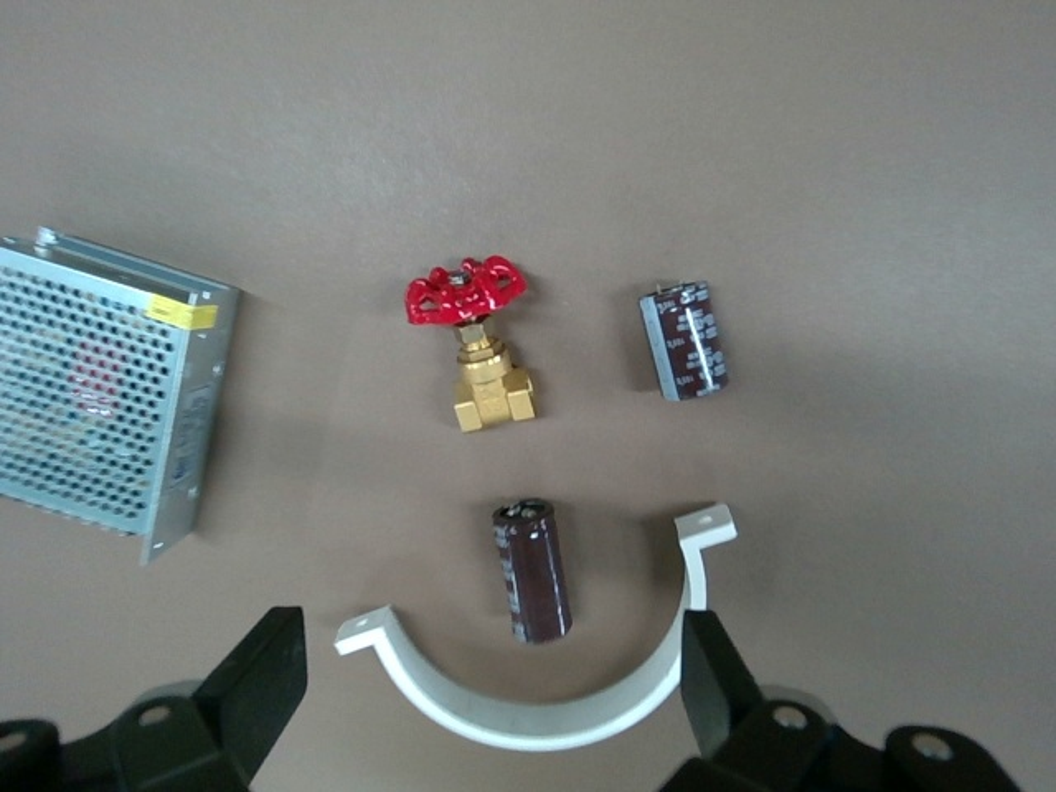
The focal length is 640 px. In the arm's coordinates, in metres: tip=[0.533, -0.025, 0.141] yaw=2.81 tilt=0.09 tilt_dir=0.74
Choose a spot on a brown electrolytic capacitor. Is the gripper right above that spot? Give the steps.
Brown electrolytic capacitor: at (525, 528)
Going straight down, the gripper lands at: (525, 479)
Error right in the picture: about 0.000 m
Error up in the picture: about -0.017 m
Picture right, in the arm's axes = (cos(yaw), sin(yaw)) = (cos(2.81), sin(2.81)) = (-0.946, 0.326)
Picture up, in the arm's axes = (-sin(yaw), cos(yaw)) = (-0.326, -0.946)
Move = error right * picture right + error up * picture up = 0.000 * (-0.946, 0.326) + (-0.017) * (-0.326, -0.946) = (0.006, 0.016) m
New position = tip + move = (0.533, -0.025) + (0.006, 0.016) = (0.539, -0.009) m
Distance to move = sqrt(0.006^2 + 0.016^2) = 0.017 m
Lined up (within 0.02 m)? 0.017 < 0.02, so yes
